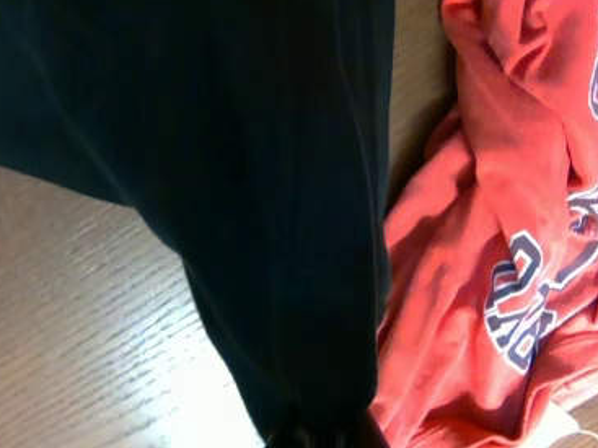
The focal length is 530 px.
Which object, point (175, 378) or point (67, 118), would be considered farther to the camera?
point (175, 378)

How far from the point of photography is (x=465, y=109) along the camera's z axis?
0.762ft

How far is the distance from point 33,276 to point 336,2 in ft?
0.62

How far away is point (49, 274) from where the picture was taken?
10.16 inches

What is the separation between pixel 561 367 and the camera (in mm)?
279

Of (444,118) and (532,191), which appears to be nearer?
(532,191)

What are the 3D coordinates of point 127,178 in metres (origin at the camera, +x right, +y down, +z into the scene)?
(-0.073, -0.019, 0.232)

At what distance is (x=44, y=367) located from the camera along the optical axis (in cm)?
27.0

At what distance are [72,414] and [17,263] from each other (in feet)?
0.28

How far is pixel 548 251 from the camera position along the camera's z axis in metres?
0.23

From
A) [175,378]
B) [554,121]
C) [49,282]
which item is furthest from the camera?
[175,378]

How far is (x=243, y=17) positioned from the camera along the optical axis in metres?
0.22

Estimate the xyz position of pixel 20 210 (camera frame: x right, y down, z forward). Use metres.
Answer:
(-0.128, -0.006, 0.249)

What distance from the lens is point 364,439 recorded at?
73 millimetres

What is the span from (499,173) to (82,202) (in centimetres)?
18.9

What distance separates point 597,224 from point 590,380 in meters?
0.10

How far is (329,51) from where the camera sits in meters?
0.21

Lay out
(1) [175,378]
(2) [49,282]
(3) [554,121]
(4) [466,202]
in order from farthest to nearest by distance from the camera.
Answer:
(1) [175,378], (2) [49,282], (4) [466,202], (3) [554,121]

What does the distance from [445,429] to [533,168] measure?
6.14 inches

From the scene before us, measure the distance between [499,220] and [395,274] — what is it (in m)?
0.06

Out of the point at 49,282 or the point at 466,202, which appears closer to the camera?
the point at 466,202

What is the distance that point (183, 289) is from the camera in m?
0.27

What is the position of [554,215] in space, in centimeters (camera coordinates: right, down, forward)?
(11.3, -0.4, 22.8)
